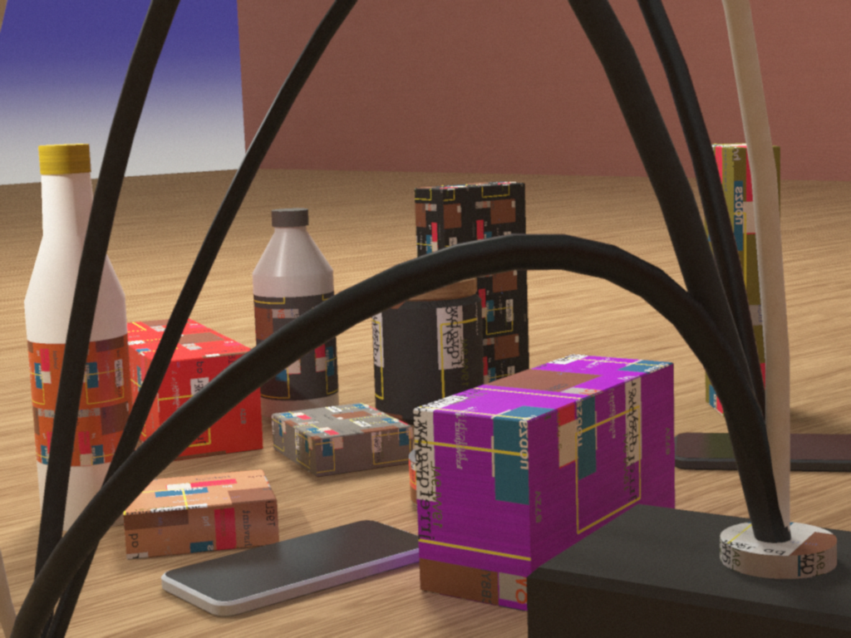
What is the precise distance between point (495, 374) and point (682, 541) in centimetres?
88.6

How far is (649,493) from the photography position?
2.603 feet

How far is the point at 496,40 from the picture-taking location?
4.83 m

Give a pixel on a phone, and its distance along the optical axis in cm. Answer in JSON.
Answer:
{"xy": [292, 567], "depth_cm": 74.5}

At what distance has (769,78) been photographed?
4.00 metres

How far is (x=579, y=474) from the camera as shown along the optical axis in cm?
72.2

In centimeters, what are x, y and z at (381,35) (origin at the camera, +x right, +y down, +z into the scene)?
(-16.7, -106.7, 530.9)

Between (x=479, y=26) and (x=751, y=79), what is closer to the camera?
(x=751, y=79)

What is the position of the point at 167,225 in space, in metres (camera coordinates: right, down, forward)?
(-0.577, -0.209, 3.157)

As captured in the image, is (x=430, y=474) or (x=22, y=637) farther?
(x=430, y=474)

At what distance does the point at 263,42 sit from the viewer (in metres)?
5.91

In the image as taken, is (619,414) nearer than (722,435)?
Yes

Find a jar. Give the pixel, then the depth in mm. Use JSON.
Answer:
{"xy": [428, 349], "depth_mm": 1086}

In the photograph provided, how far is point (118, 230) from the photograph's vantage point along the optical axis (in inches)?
120.81

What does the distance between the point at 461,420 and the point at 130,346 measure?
0.45 metres

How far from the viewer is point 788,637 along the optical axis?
10.86 inches

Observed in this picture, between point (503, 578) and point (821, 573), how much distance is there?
1.346 ft

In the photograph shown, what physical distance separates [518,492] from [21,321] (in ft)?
3.91

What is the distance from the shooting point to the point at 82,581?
436mm
